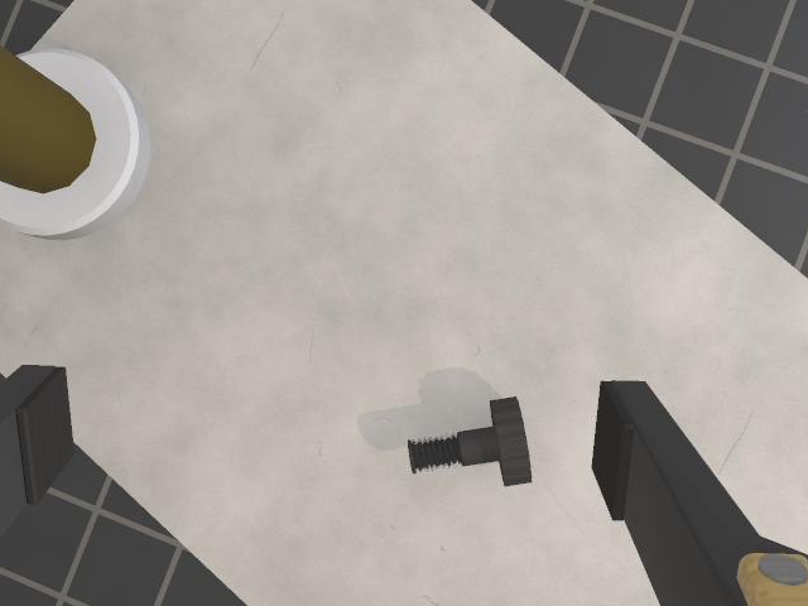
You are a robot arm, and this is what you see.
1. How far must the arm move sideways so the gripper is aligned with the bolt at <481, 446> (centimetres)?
right 4.6
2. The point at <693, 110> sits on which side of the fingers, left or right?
right
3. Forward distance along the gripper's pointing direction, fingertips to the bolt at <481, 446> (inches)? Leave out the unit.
8.8
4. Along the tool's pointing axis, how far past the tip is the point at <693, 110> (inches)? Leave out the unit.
11.9
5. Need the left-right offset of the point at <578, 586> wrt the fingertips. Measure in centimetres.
right 9.2
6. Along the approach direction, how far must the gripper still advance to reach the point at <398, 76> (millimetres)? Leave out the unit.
316
